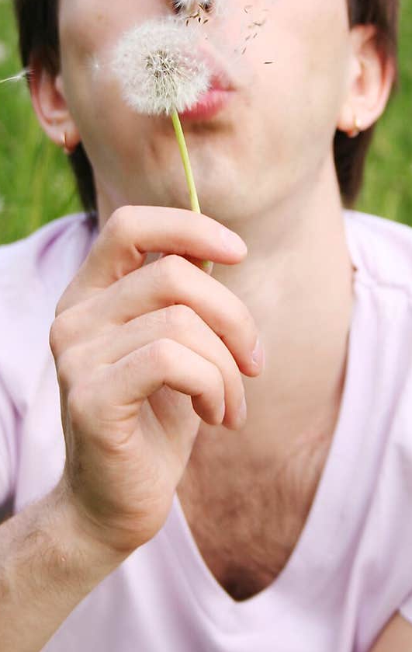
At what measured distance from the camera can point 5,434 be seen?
79.5 inches

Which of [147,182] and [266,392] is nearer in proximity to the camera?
[147,182]

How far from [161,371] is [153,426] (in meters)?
0.21

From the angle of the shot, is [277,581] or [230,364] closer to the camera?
[230,364]

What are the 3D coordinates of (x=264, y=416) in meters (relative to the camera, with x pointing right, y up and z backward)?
(0.11, -0.16, -2.01)

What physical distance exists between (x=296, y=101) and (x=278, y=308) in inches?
15.2

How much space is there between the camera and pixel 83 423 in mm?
1284

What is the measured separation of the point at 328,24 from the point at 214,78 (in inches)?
14.6

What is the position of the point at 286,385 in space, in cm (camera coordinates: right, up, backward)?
(14, -10, -199)

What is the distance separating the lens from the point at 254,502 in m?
2.03

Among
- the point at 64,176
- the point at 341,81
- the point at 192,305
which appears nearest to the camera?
the point at 192,305

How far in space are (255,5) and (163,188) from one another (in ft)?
1.06

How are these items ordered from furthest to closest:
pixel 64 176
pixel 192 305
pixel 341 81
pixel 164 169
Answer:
pixel 64 176 > pixel 341 81 > pixel 164 169 > pixel 192 305

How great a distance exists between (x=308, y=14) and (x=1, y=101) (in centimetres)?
183

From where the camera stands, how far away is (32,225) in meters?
2.94

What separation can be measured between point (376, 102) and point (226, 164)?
2.15 feet

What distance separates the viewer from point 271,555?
6.60 ft

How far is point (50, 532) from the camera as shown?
1407 millimetres

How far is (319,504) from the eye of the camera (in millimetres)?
1899

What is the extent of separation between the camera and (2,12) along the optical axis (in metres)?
4.03

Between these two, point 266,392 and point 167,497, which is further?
point 266,392

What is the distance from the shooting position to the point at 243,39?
5.24ft

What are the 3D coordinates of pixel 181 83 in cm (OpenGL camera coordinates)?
(-3, 32, -146)
